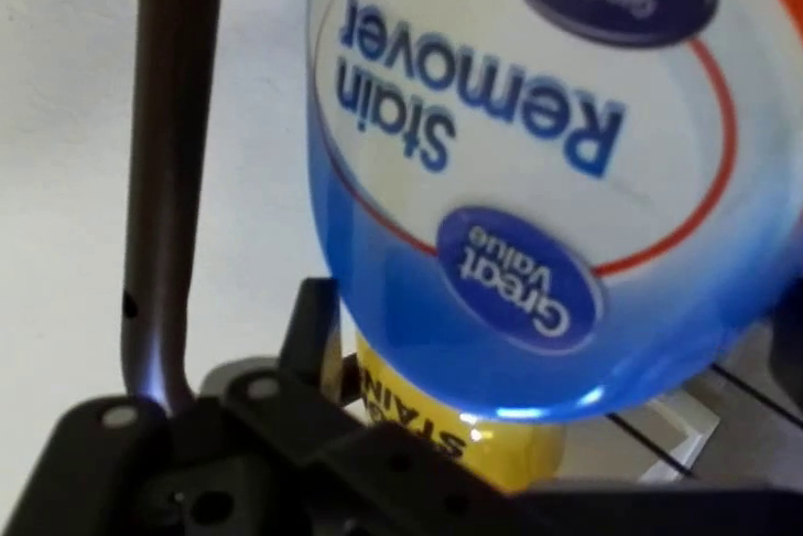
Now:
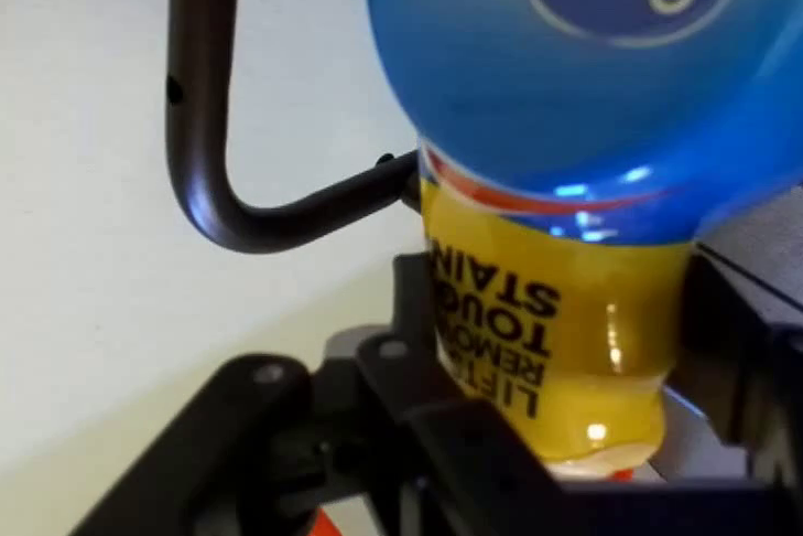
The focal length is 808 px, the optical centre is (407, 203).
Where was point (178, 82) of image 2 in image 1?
[133, 298]
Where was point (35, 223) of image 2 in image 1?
[48, 349]
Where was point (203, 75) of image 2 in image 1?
[158, 288]
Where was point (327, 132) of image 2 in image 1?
hidden
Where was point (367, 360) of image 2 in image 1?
on the gripper
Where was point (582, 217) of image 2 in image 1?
hidden
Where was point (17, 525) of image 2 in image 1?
out of view
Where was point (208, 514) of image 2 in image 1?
on the gripper
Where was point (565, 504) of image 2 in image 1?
on the gripper
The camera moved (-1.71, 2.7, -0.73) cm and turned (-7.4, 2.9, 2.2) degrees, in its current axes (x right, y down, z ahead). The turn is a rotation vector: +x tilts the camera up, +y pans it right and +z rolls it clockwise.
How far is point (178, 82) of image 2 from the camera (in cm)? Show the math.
Same point in image 1: (133, 298)
Lens distortion: small
With the camera's turn undone = (133, 298) rotated by (7.4, -2.9, -2.2) degrees = (91, 205)
Shift in y = 205 − 82 = 123 px
Pixels from centre = 205 − 203 = 2 px
Depth = (focal length × move down − pixels from centre × move ahead) ÷ shift = (808 × 2.7 − 2 × (-0.73)) ÷ 123 = (2181.6 − (-1.46)) ÷ 123 = 2183.06 ÷ 123 = 17.7 cm
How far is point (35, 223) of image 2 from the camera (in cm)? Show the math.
Same point in image 1: (48, 349)
Lens distortion: small
With the camera's turn undone = (48, 349) rotated by (7.4, -2.9, -2.2) degrees = (8, 260)
Shift in y = 260 − 223 = 37 px
Pixels from centre = 260 − 203 = 57 px
Depth = (focal length × move down − pixels from centre × move ahead) ÷ shift = (808 × 2.7 − 57 × (-0.73)) ÷ 37 = (2181.6 − (-41.61)) ÷ 37 = 2223.21 ÷ 37 = 60.1 cm
